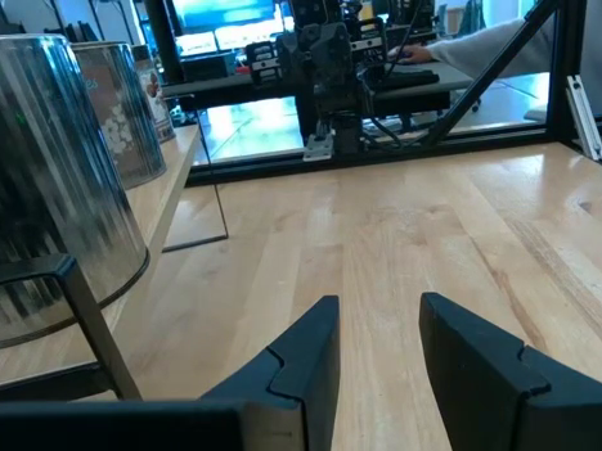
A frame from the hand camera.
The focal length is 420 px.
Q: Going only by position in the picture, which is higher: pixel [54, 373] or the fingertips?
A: In the picture, the fingertips appear higher than pixel [54, 373].
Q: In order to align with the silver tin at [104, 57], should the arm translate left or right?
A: It's left for the silver tin at [104, 57].
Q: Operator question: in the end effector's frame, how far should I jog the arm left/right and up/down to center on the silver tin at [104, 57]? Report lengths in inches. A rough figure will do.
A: You'd move 6 in left and 3 in up.
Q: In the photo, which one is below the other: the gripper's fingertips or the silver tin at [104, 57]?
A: The gripper's fingertips appear below the silver tin at [104, 57] in the photo.
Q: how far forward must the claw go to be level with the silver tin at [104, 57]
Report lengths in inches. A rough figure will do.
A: About 7 in, forward only.
